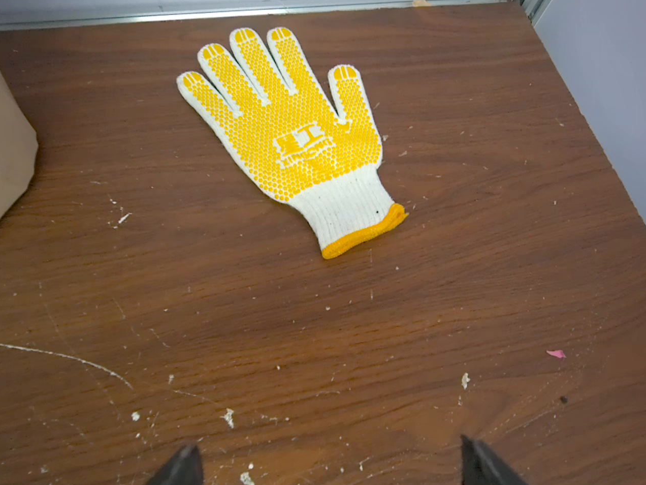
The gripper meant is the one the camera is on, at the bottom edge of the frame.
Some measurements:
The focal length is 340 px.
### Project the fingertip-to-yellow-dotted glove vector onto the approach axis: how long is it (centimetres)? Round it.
The along-axis distance from the fingertips to the yellow-dotted glove works out to 24 centimeters.

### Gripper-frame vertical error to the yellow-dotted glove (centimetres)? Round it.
Measured in the wrist cam image, the yellow-dotted glove's vertical distance from the end effector's aim line is 4 centimeters up.

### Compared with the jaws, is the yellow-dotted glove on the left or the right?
For alignment with the yellow-dotted glove, the direction of travel is left.

